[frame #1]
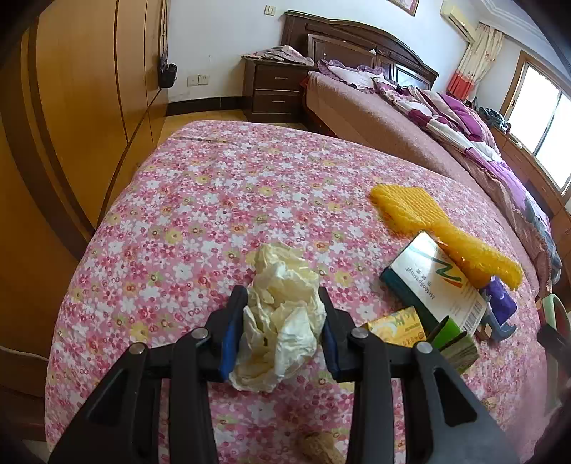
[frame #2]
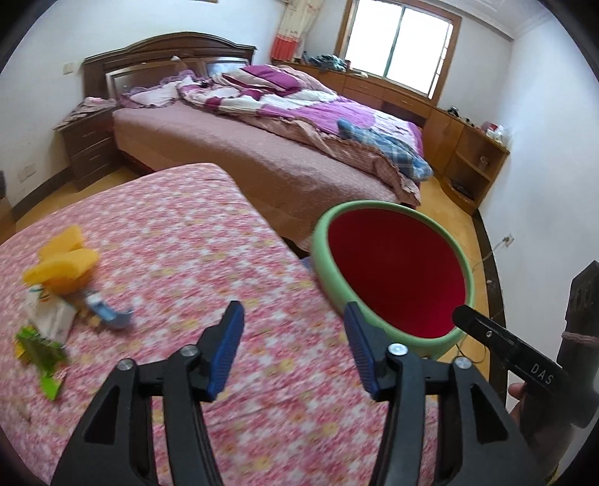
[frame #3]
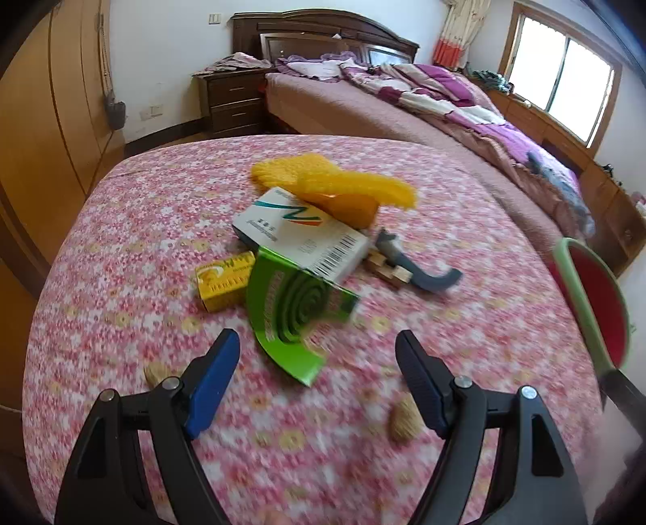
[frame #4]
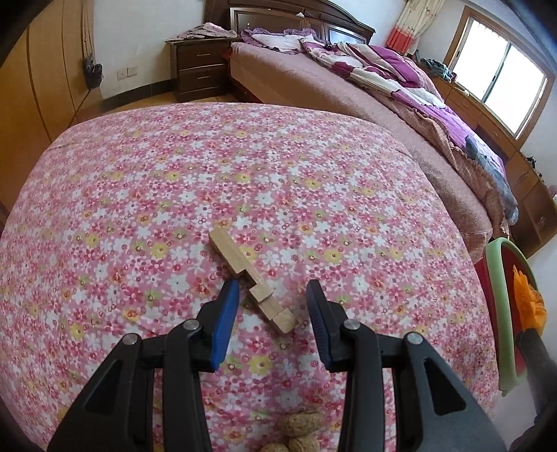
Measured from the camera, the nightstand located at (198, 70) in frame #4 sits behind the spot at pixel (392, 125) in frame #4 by 0.540 m.
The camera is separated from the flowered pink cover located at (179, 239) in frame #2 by 0.252 m.
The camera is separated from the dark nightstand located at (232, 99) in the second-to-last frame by 1.288 m.
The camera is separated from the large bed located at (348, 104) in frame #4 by 0.676 m.
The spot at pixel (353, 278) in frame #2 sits 0.445 m from the camera.
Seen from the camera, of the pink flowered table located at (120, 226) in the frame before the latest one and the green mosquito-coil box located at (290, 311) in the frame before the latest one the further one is the pink flowered table.
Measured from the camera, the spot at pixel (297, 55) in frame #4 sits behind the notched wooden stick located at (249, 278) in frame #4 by 0.942 m.
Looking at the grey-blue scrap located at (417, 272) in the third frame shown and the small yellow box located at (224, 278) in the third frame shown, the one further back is the grey-blue scrap.
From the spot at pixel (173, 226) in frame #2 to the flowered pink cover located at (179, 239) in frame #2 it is 0.028 m.
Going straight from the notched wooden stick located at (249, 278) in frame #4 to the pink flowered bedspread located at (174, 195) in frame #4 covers 0.089 m.
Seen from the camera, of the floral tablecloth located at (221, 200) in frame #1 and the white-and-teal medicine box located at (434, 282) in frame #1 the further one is the floral tablecloth.
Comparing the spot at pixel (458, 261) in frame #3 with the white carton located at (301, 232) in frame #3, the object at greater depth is the spot at pixel (458, 261) in frame #3.
